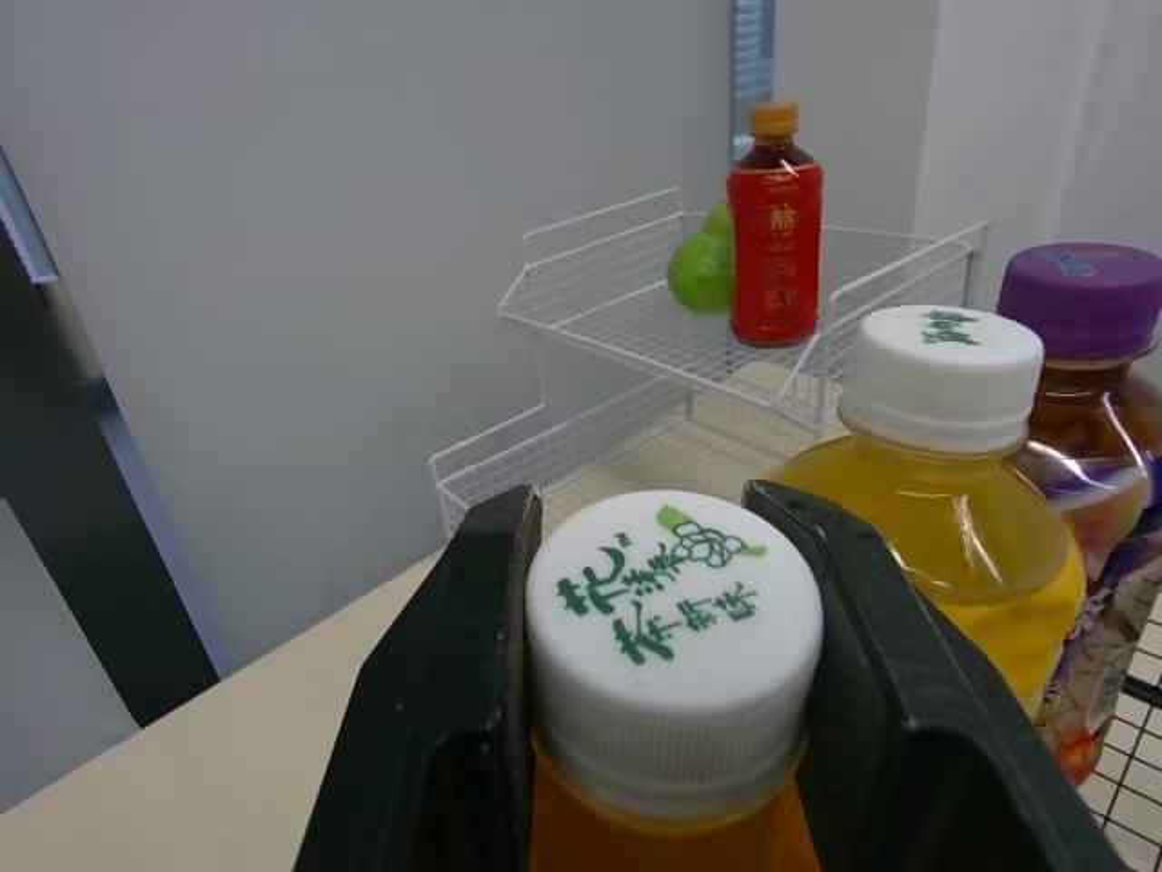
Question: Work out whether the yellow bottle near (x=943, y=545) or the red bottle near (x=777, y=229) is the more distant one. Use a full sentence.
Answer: Comparing how far the yellow bottle near (x=943, y=545) and the red bottle near (x=777, y=229) are from the camera, the farther is the red bottle.

